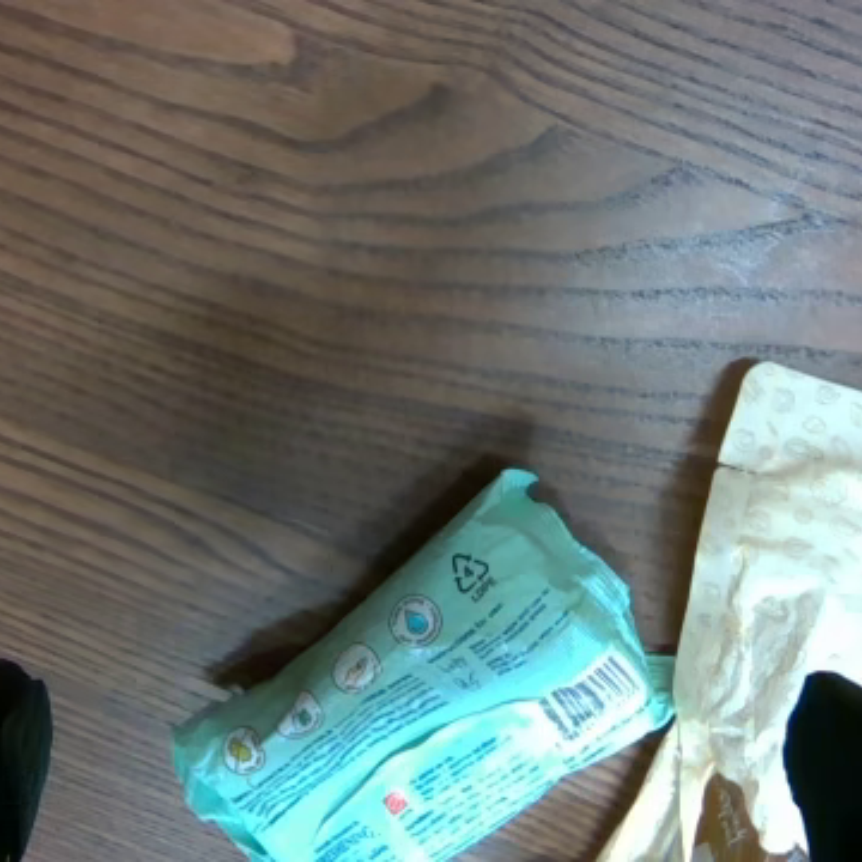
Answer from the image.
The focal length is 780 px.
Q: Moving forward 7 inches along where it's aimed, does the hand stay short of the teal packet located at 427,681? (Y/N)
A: N
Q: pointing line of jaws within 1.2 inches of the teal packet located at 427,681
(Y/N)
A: N
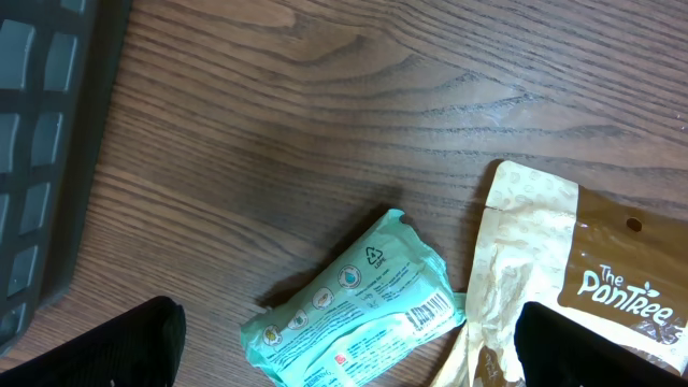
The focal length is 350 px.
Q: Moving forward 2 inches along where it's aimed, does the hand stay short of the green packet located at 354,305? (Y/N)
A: Y
